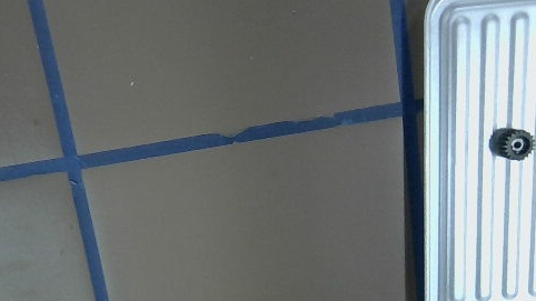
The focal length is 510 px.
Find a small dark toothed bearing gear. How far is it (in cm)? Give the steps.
Location: (512, 143)
Edges: (510, 159), (514, 129)
Apparent size = sqrt((514 - 510)^2 + (159 - 129)^2) = 30 px
Real size: about 2.1 cm
Depth = focal length * real size / apparent size = 510 * 2.1 / 30 = 35.7 cm
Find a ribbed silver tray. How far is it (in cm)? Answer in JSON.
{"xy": [499, 27], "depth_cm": 34.8}
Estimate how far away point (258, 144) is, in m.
0.365
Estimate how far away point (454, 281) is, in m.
0.387
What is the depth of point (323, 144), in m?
0.366
